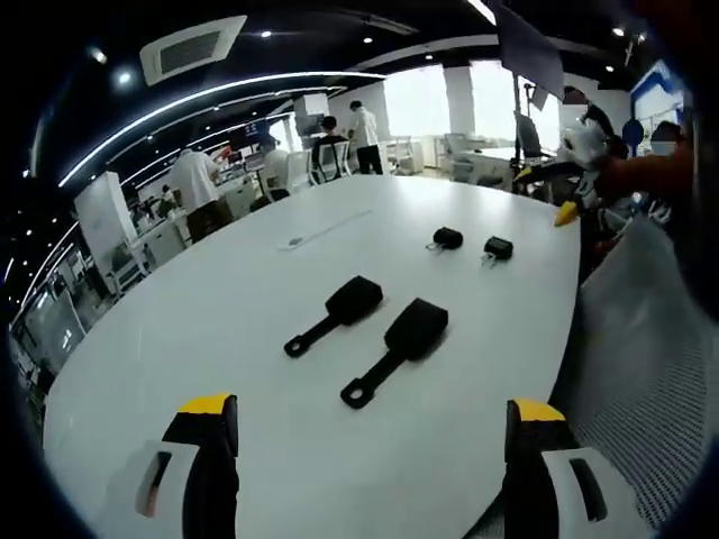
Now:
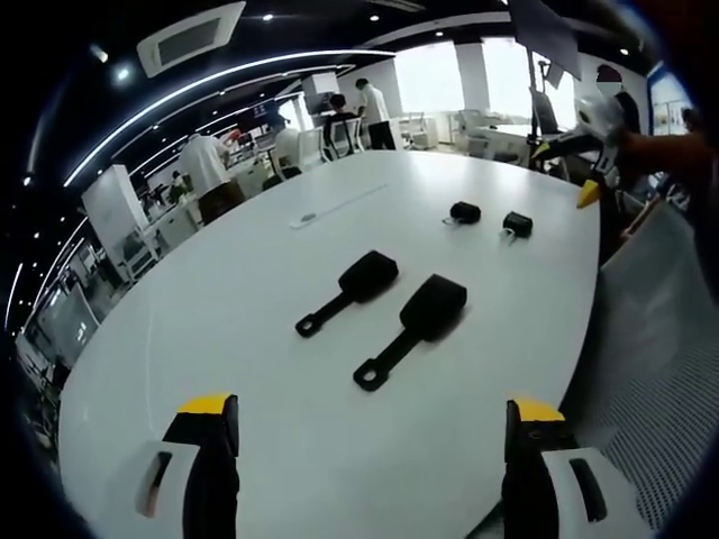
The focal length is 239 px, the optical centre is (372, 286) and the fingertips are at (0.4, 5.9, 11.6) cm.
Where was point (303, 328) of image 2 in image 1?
[292, 349]
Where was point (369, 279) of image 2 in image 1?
[354, 302]
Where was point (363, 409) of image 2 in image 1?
[350, 426]
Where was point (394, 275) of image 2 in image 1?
[379, 299]
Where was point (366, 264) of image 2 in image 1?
[352, 288]
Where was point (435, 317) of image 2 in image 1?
[418, 338]
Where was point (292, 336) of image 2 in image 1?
[281, 356]
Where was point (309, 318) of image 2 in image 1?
[297, 339]
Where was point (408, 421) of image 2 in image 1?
[394, 438]
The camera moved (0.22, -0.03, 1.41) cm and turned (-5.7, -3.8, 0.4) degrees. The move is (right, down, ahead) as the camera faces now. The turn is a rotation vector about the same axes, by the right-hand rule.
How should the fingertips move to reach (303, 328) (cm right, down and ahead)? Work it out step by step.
Same point in image 1: (292, 349)
Lens distortion: small
With the camera's turn undone = (292, 349) rotated by (5.7, 3.8, -0.4) degrees = (311, 324)
Shift in x = 311 - 303 = 8 px, too small to triangulate
Estimated depth: about 29.6 cm
Right of the camera: about -8.8 cm
Down from the camera: about 5.4 cm
From the fingertips = (right, down, depth) - fingertips = (-8.8, 5.4, 29.6) - (0.4, 5.9, 11.6) = (-9.2, -0.5, 18.0) cm
Between the fingers? no
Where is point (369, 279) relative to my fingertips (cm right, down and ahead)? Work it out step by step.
Same point in image 1: (354, 302)
Lens distortion: small
With the camera's turn undone = (354, 302) rotated by (5.7, 3.8, -0.4) degrees = (370, 278)
Shift in x = 370 - 369 = 1 px, too small to triangulate
Estimated depth: about 31.6 cm
Right of the camera = (x - centre x) * depth / focal length = (369 - 372) * 31.6 / 239 = -0.4 cm
Down from the camera = (y - centre y) * depth / focal length = (279 - 286) * 31.6 / 239 = -0.9 cm
From the fingertips = (right, down, depth) - fingertips = (-0.4, -0.9, 31.6) - (0.4, 5.9, 11.6) = (-0.8, -6.8, 20.0) cm
Between the fingers? no
